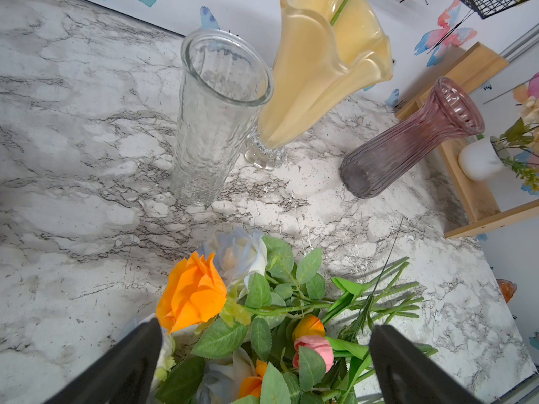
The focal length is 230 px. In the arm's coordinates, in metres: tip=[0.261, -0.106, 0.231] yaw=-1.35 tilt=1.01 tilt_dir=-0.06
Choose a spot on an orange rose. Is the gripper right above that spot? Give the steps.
Orange rose: at (194, 292)
Going straight down, the gripper lands at: (203, 333)
Gap right in the picture ≈ -0.015 m
Gap up in the picture ≈ 0.028 m
Picture right, in the arm's axes = (cos(yaw), sin(yaw)) = (cos(-1.35), sin(-1.35)) = (0.219, -0.976)
Picture up, in the arm's axes = (-sin(yaw), cos(yaw)) = (0.976, 0.219)
Move = gap right * picture right + gap up * picture up = -0.015 * (0.219, -0.976) + 0.028 * (0.976, 0.219) = (0.024, 0.021) m
Target = tip + move = (0.261, -0.106) + (0.024, 0.021) = (0.285, -0.085) m
Length of the move = sqrt(0.024^2 + 0.021^2) = 0.032 m
Lined up (within 0.02 m)? 0.032 >= 0.02, so no
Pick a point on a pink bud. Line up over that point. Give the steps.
Pink bud: at (312, 345)
Going straight down, the gripper lands at: (203, 333)
Gap right in the picture ≈ 0.114 m
Gap up in the picture ≈ -0.011 m
Picture right, in the arm's axes = (cos(yaw), sin(yaw)) = (cos(-1.35), sin(-1.35)) = (0.219, -0.976)
Picture up, in the arm's axes = (-sin(yaw), cos(yaw)) = (0.976, 0.219)
Move = gap right * picture right + gap up * picture up = 0.114 * (0.219, -0.976) + (-0.011) * (0.976, 0.219) = (0.014, -0.114) m
Target = tip + move = (0.261, -0.106) + (0.014, -0.114) = (0.275, -0.220) m
Length of the move = sqrt(0.014^2 + (-0.114)^2) = 0.115 m
Lined up to begin with (within 0.02 m)? 0.115 >= 0.02, so no
